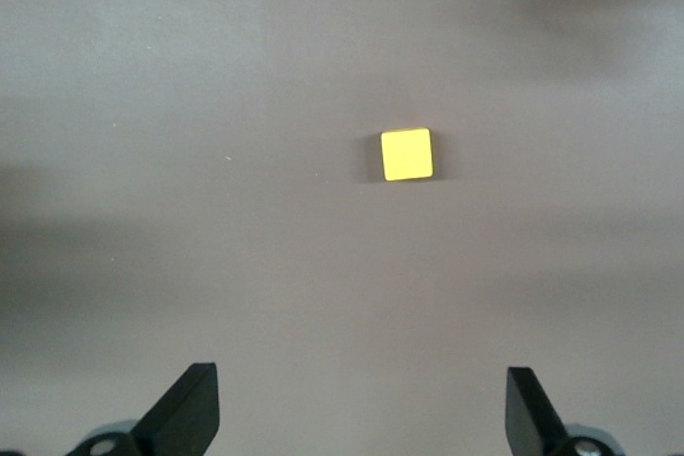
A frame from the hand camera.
Operator: Would you mind estimating how wide the yellow block is (mm)?
Robot: 48 mm
